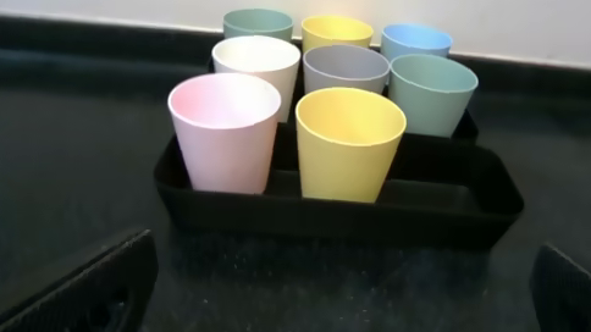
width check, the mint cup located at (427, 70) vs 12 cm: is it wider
nope
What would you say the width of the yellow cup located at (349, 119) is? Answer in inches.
Side to side, the width of the yellow cup located at (349, 119) is about 2.5 in.
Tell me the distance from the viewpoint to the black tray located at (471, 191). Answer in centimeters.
The black tray located at (471, 191) lies at roughly 34.7 cm from the camera.
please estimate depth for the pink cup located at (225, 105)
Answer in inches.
The pink cup located at (225, 105) lies at roughly 12.0 in from the camera.
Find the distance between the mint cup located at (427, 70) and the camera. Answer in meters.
The mint cup located at (427, 70) is at a depth of 0.373 m.
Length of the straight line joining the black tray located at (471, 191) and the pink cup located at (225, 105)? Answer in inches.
The actual distance between the black tray located at (471, 191) and the pink cup located at (225, 105) is close to 8.7 in.
